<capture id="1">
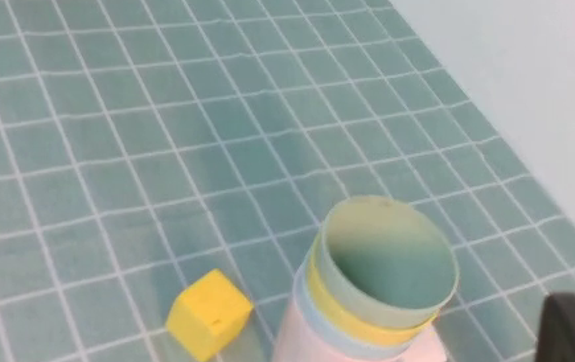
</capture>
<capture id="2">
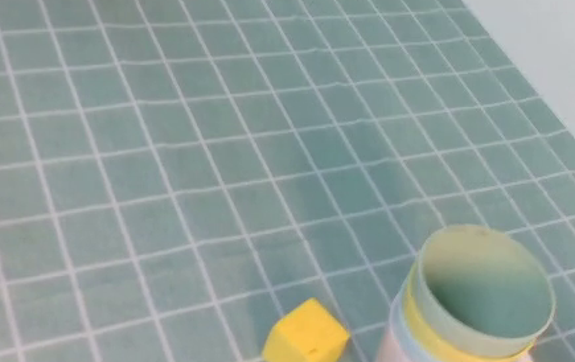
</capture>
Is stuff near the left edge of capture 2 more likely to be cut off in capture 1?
yes
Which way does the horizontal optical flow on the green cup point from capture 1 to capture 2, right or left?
right
